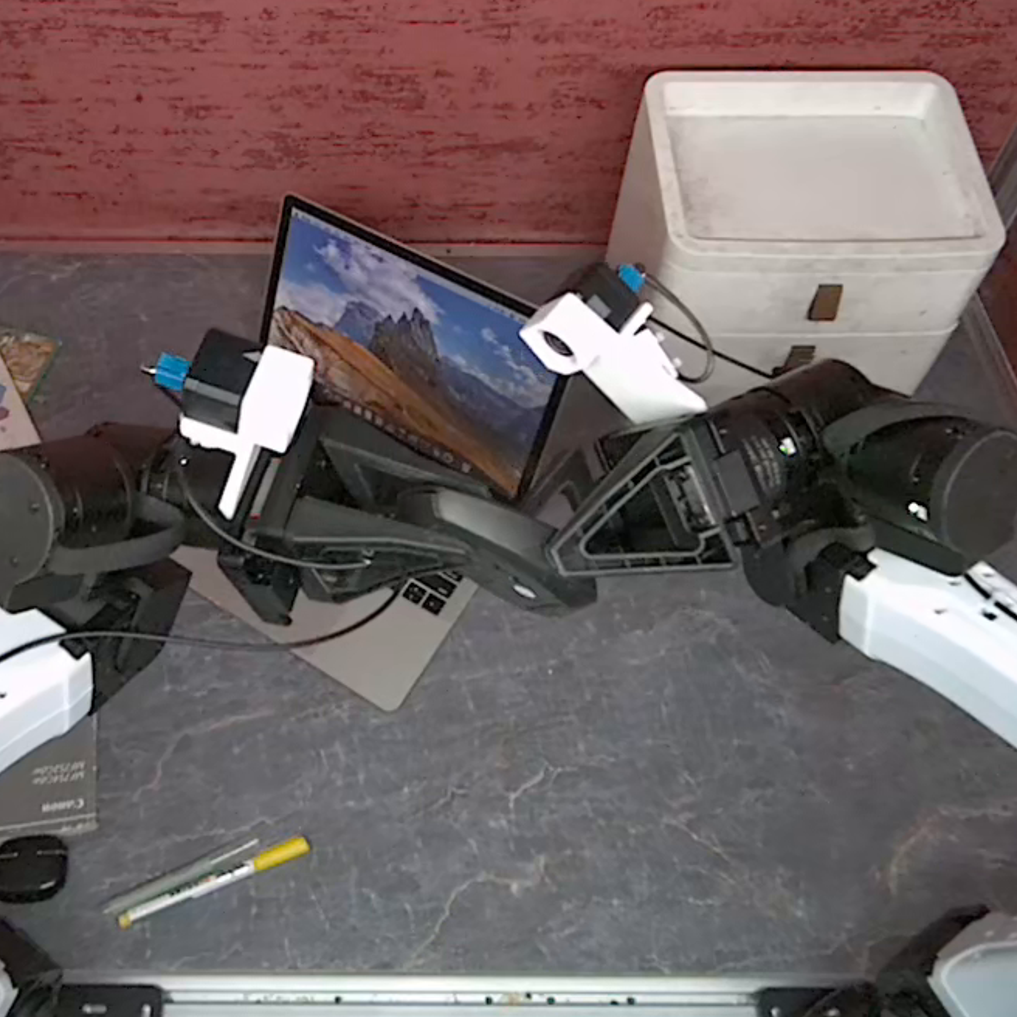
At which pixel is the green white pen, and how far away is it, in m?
(211, 861), 0.819 m
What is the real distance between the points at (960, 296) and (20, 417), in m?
0.849
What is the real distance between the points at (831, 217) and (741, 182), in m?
0.079
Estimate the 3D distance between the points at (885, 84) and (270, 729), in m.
0.764
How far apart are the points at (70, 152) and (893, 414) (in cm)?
89.6
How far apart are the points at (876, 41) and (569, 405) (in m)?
0.483
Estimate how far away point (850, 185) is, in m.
0.955
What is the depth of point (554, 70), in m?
1.089
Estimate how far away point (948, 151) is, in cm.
97.3
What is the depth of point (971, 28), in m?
1.059
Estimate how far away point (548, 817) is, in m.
0.851
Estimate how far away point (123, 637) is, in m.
0.552
